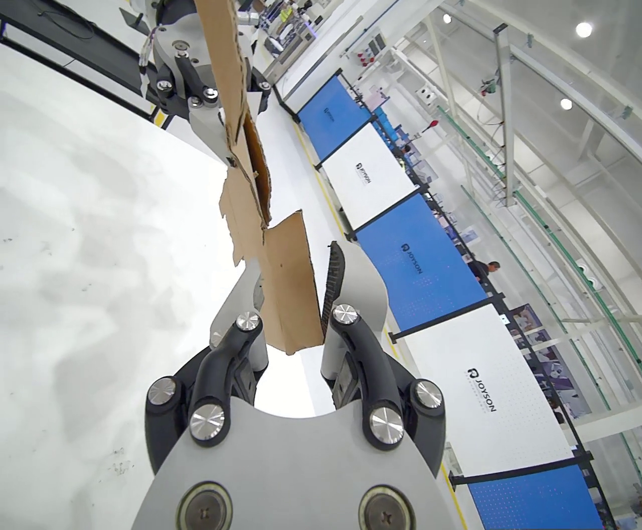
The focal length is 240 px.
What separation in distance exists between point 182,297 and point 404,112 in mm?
5560

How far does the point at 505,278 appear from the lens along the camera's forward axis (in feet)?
12.448

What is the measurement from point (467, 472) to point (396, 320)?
1548 millimetres

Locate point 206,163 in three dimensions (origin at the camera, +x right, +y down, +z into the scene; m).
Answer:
(-0.232, -0.232, 0.573)

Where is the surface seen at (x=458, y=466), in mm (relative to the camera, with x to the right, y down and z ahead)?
(1543, 2005, 2177)

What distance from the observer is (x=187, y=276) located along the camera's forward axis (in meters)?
0.384

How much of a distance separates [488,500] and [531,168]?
4.860 meters

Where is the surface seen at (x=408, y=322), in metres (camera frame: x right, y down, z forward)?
(1.196, 0.709, 2.689)

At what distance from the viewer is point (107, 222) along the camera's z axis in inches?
13.12

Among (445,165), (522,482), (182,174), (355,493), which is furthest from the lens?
(445,165)

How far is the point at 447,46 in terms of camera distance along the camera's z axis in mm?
3964

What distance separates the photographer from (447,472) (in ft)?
6.828

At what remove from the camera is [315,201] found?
2844 millimetres

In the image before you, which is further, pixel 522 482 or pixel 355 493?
pixel 522 482

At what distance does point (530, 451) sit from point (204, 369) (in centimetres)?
312.5

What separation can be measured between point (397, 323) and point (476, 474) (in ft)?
5.083

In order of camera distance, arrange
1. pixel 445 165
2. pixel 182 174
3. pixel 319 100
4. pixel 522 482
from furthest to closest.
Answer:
1. pixel 445 165
2. pixel 319 100
3. pixel 522 482
4. pixel 182 174

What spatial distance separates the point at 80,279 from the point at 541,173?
5.854 meters

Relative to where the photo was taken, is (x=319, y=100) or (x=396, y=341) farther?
(x=319, y=100)

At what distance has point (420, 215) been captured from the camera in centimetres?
274.2

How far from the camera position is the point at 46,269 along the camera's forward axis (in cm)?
25.7

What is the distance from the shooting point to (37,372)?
214 mm

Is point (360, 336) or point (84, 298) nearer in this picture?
point (360, 336)
